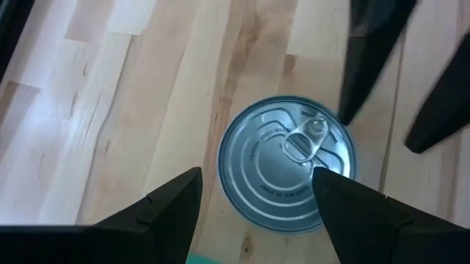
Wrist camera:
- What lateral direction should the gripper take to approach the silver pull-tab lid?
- right
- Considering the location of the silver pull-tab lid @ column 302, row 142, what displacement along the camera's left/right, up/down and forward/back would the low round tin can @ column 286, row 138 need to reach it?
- right: 0.9 cm; down: 0.3 cm; back: 0.1 cm
